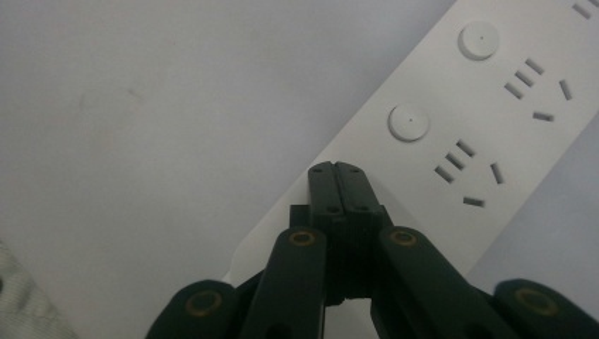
How wide is the round button located at 479,36, for grasping purposes?
15 millimeters
